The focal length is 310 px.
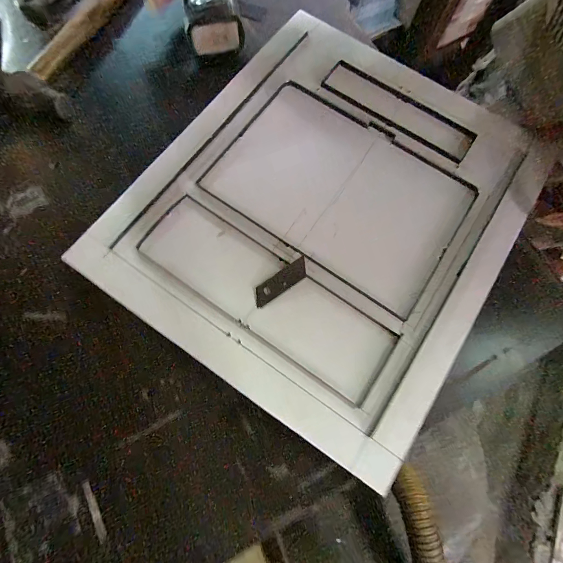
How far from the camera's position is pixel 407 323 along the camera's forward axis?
10.00 inches

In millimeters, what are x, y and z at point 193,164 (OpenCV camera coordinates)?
(-82, -109, 284)

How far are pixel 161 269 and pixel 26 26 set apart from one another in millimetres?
347

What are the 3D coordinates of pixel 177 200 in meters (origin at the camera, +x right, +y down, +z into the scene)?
(-0.094, -0.073, 0.276)

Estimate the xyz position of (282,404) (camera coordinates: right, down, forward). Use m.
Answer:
(0.001, 0.094, 0.233)

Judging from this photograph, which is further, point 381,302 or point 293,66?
point 293,66

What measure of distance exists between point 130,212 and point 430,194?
27.5cm

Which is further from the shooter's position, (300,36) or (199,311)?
(300,36)

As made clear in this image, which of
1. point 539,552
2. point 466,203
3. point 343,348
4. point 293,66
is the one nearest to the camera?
point 343,348

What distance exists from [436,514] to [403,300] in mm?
631

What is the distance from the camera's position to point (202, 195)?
10.95 inches

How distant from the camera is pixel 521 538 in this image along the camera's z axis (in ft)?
2.727

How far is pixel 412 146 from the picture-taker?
0.301 metres

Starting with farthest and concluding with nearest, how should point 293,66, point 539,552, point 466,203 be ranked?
point 539,552, point 293,66, point 466,203

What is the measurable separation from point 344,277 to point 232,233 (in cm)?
10.6

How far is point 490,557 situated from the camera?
2.730 feet

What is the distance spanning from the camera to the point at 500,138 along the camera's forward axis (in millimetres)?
309

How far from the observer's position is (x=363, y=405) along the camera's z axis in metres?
0.235

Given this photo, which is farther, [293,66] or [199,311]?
[293,66]

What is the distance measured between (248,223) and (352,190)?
102 millimetres

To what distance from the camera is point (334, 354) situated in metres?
0.246

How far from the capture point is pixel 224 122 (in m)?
0.298
